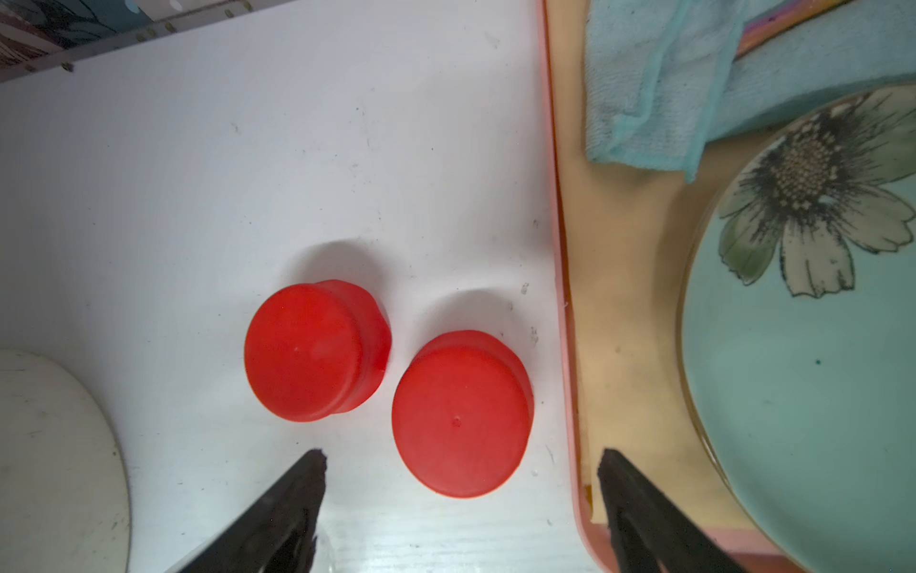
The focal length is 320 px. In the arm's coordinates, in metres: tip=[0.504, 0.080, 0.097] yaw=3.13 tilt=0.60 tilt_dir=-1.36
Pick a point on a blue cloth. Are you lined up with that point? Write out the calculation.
Blue cloth: at (659, 85)
Going straight down, the gripper lands at: (478, 419)
Gap right in the image ≈ 0.083 m
Gap up in the image ≈ 0.142 m
Image right, in the arm's axes = (cos(yaw), sin(yaw)) = (cos(3.13), sin(3.13)) = (-1.000, 0.012)
Image up, in the arm's axes = (-sin(yaw), cos(yaw)) = (-0.012, -1.000)
Move = gap right * image right + gap up * image up = 0.083 * (-1.000, 0.012) + 0.142 * (-0.012, -1.000) = (-0.085, -0.141) m
New position = tip + move = (0.504, 0.080) + (-0.085, -0.141) = (0.419, -0.061) m
Length of the move = sqrt((-0.085)^2 + (-0.141)^2) = 0.165 m
Lined up (within 0.02 m)? 0.165 >= 0.02, so no
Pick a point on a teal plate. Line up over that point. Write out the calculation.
Teal plate: at (803, 397)
Going straight down, the gripper lands at: (478, 419)
Gap right in the image ≈ 0.141 m
Gap up in the image ≈ 0.011 m
Image right, in the arm's axes = (cos(yaw), sin(yaw)) = (cos(3.13), sin(3.13)) = (-1.000, 0.012)
Image up, in the arm's axes = (-sin(yaw), cos(yaw)) = (-0.012, -1.000)
Move = gap right * image right + gap up * image up = 0.141 * (-1.000, 0.012) + 0.011 * (-0.012, -1.000) = (-0.141, -0.009) m
New position = tip + move = (0.504, 0.080) + (-0.141, -0.009) = (0.363, 0.071) m
Length of the move = sqrt((-0.141)^2 + (-0.009)^2) = 0.141 m
Lined up before the move (within 0.02 m)? 0.141 >= 0.02, so no
